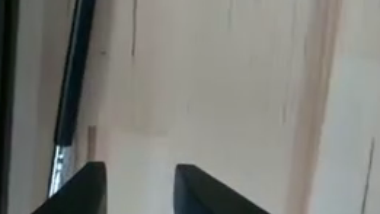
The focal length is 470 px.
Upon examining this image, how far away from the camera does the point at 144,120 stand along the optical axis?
141mm

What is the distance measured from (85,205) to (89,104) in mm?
65

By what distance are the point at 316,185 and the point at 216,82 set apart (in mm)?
41

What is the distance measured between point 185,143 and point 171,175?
0.035 feet

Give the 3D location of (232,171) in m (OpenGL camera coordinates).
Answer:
(0.012, -0.019, -0.144)

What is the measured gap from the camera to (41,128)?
5.56 inches

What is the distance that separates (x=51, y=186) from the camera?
143 millimetres

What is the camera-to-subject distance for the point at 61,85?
139 millimetres

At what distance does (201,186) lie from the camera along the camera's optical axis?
9.4cm

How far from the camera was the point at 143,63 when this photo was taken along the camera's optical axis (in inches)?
5.48

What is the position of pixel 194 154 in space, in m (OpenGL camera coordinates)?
(0.001, -0.014, -0.143)

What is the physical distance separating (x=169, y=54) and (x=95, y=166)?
0.049m

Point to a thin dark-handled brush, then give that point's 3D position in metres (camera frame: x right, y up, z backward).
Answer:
(85, 21), at (-0.031, 0.025, -0.136)

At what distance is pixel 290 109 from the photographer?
14.1 cm

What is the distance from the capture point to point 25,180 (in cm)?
14.3
